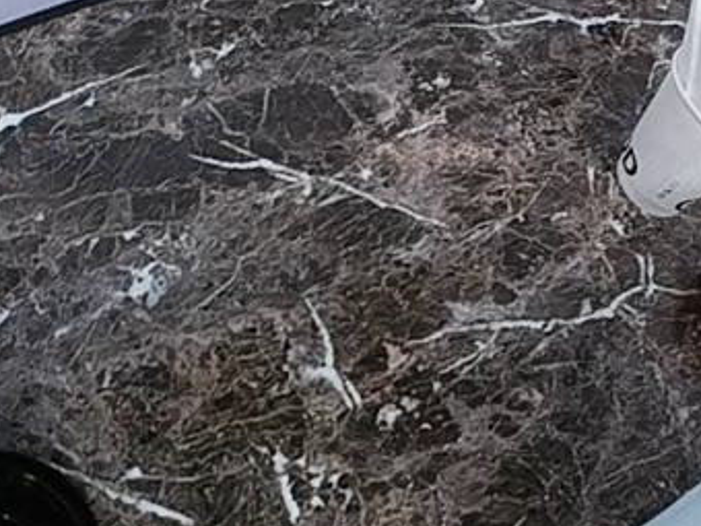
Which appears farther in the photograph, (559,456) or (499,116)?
(499,116)

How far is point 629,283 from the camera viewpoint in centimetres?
46.4

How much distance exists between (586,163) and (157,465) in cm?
36.3

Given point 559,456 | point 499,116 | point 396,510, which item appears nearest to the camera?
point 396,510

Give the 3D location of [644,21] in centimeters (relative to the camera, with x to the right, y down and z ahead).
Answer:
(27.7, -22.9, 60.4)

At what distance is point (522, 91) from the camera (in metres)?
0.526

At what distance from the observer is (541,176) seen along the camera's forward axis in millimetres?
490

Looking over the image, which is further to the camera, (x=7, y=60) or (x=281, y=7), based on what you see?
(x=281, y=7)

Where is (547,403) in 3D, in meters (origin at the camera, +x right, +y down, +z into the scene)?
(0.120, 0.082, 0.412)

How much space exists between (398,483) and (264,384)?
93mm

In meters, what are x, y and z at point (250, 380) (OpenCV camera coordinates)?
(-0.055, 0.065, 0.387)

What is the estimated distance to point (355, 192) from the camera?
0.455m

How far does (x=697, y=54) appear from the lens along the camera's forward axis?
0.373 m

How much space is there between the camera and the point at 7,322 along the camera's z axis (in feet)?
1.235

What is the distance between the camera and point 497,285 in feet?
1.451

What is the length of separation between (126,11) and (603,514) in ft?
1.574

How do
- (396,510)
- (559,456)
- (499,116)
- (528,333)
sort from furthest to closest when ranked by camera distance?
1. (499,116)
2. (528,333)
3. (559,456)
4. (396,510)

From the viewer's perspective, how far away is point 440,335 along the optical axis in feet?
1.377

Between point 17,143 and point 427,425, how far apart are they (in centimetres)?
31.9

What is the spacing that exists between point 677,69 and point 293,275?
0.276 meters

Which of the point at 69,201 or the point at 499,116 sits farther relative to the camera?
the point at 499,116

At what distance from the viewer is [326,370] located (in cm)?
39.7

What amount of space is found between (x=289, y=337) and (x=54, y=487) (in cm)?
17.0
